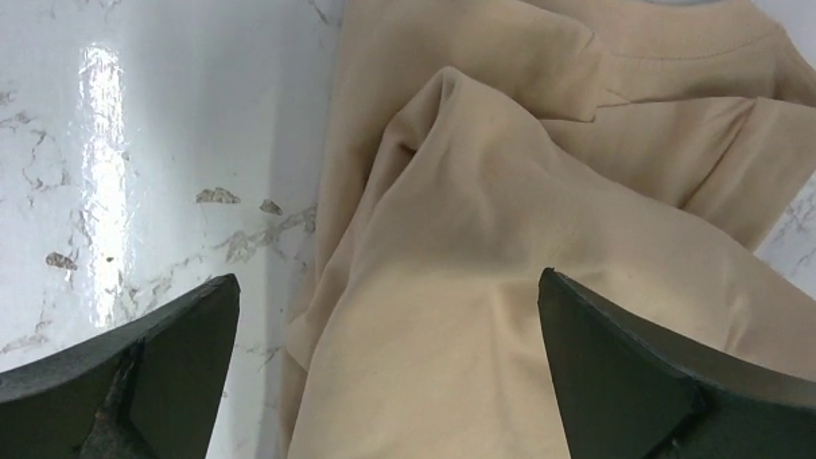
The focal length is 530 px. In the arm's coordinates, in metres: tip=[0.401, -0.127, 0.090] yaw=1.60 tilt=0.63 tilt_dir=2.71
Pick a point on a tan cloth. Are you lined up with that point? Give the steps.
Tan cloth: pixel (416, 388)
Going straight down, the gripper lands at: (356, 245)
Error right in the picture ~ 0.025 m
Error up in the picture ~ -0.069 m
Picture right, in the arm's axes = (cos(yaw), sin(yaw)) = (cos(1.60), sin(1.60)) = (-0.029, 1.000)
Picture up, in the arm's axes = (-sin(yaw), cos(yaw)) = (-1.000, -0.029)
Move = error right * picture right + error up * picture up = 0.025 * (-0.029, 1.000) + (-0.069) * (-1.000, -0.029) = (0.068, 0.027) m
Target = tip + move = (0.401, -0.127) + (0.068, 0.027) = (0.469, -0.100) m
Distance to move = sqrt(0.068**2 + 0.027**2) = 0.073 m
Lined up (within 0.02 m)? 0.073 >= 0.02, so no
